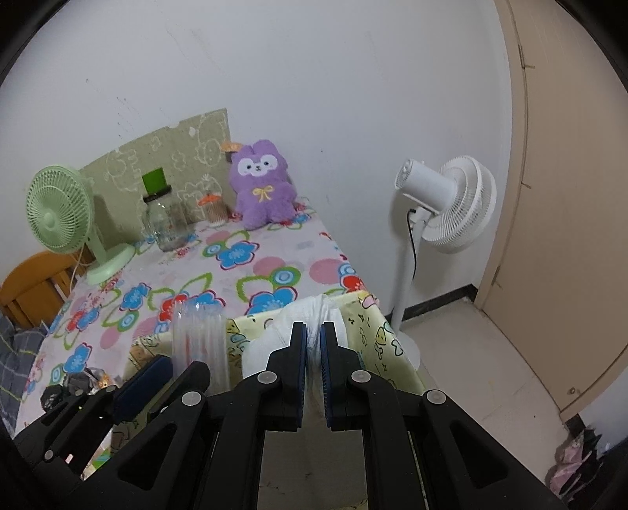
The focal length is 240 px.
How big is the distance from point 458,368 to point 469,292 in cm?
48.1

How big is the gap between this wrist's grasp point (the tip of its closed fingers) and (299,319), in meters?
0.01

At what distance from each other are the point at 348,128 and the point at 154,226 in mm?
539

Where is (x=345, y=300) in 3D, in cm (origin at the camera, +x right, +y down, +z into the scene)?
(2.4, 2.3, 17.3)

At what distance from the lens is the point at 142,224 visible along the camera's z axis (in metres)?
0.56

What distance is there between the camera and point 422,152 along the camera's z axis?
64.4cm

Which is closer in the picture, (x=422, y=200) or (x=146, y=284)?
(x=146, y=284)

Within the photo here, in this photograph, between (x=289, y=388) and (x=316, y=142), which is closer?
(x=289, y=388)

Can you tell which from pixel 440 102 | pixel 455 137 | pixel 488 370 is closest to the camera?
pixel 440 102

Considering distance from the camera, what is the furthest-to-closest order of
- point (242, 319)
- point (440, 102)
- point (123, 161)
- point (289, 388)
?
point (440, 102) → point (123, 161) → point (242, 319) → point (289, 388)

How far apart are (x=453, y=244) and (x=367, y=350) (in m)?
0.50

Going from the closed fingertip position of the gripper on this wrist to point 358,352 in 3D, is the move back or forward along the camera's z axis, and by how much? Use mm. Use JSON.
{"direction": "forward", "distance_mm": 59}

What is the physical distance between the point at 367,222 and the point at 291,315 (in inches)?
26.05

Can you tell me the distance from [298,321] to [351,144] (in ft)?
1.98

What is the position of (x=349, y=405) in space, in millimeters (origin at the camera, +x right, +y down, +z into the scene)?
(12, 44, 68)

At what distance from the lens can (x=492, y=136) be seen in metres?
0.64

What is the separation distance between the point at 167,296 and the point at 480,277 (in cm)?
134.4

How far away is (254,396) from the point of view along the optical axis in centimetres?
6.7

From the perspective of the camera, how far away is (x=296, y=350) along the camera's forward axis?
0.308ft

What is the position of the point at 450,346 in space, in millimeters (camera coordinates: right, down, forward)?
(655, 369, 971)

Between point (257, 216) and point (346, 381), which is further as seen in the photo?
point (257, 216)

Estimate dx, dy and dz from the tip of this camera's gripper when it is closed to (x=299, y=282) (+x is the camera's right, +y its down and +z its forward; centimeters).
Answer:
(-1.9, -1.7, 21.6)

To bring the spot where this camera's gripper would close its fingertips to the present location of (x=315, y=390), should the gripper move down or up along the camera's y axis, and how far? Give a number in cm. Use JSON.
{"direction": "down", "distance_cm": 2.6}

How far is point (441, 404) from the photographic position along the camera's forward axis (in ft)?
0.20

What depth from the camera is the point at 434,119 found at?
584 millimetres

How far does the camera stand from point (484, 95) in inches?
21.08

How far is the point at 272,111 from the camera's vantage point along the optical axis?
49.8 centimetres
